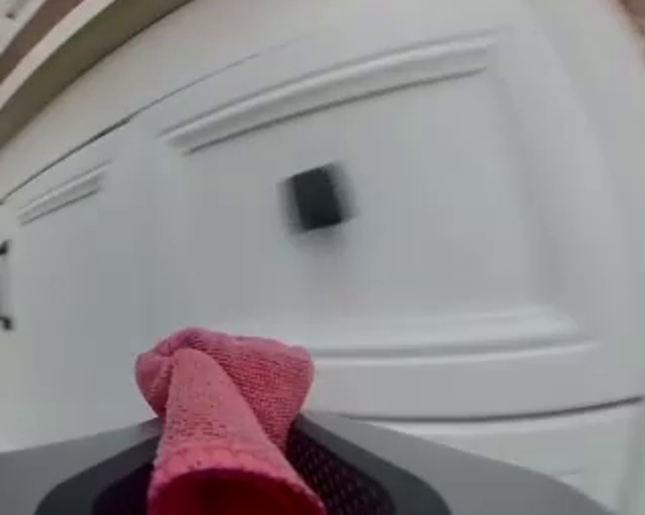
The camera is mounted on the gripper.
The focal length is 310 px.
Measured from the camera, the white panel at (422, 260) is 15.4 centimetres away.
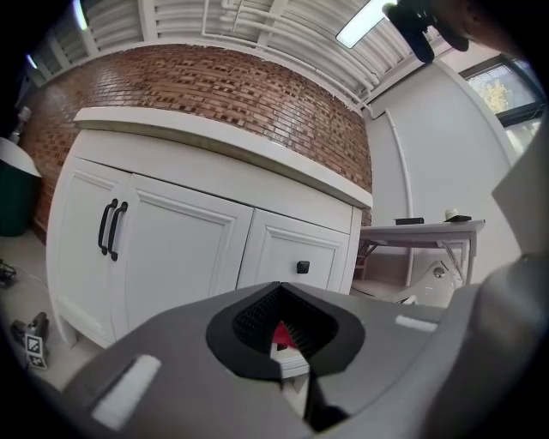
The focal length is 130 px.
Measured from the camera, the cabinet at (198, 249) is 22.7 centimetres away.
